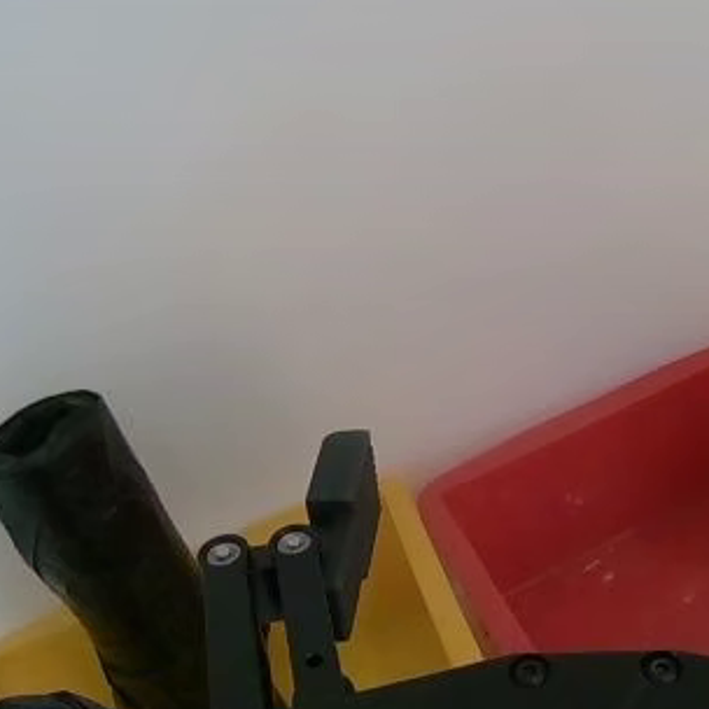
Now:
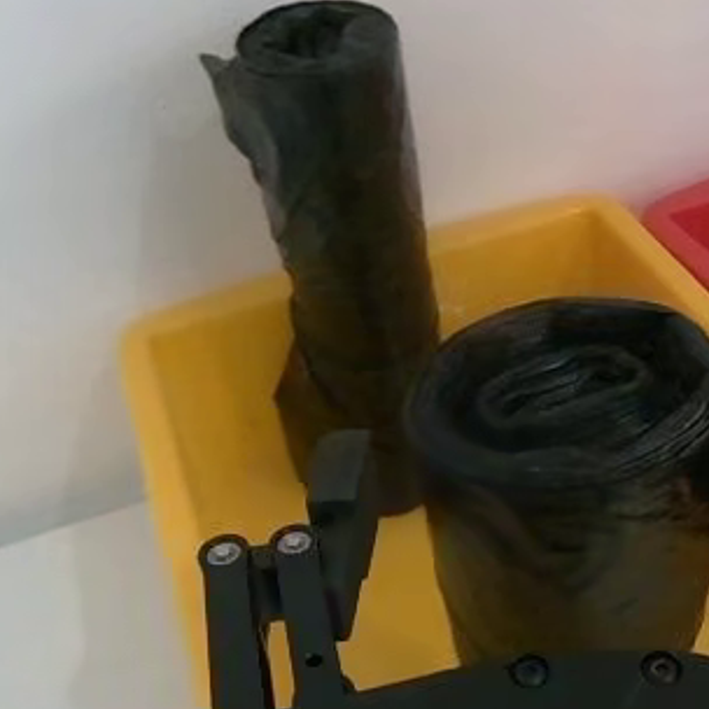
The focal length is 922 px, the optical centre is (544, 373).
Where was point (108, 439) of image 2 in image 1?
out of view
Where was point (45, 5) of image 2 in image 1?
out of view
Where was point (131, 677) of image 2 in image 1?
out of view
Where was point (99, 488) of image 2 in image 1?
out of view
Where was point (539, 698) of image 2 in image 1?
on the gripper
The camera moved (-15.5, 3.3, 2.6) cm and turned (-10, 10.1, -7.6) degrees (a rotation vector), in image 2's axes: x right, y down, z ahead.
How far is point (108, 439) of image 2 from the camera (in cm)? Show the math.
In image 1: out of view, so can't triangulate
Estimated depth ≈ 32.3 cm
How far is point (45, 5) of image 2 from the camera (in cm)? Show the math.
In image 1: out of view, so can't triangulate
Estimated depth ≈ 23.3 cm
